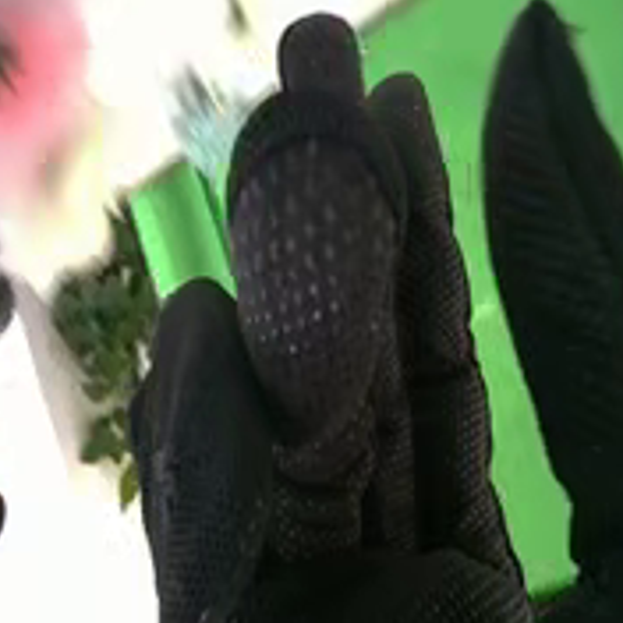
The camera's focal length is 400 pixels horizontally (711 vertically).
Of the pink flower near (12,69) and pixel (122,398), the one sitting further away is pixel (122,398).
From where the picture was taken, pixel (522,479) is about 1.28 m away.
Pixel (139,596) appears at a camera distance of 2.82 m.
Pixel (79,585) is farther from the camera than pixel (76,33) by 2.52 m.
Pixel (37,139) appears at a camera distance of 0.13 m.
